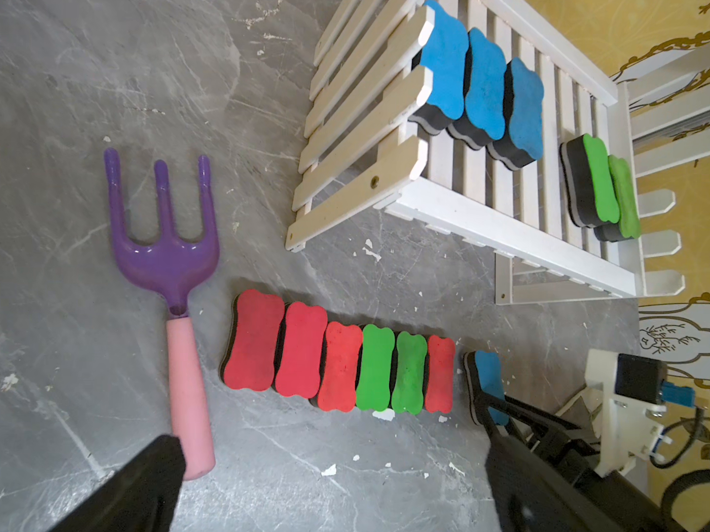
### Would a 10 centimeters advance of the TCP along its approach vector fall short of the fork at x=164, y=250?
yes

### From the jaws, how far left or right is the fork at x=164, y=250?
12.3 centimeters to the left

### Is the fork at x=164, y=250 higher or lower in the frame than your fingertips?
higher

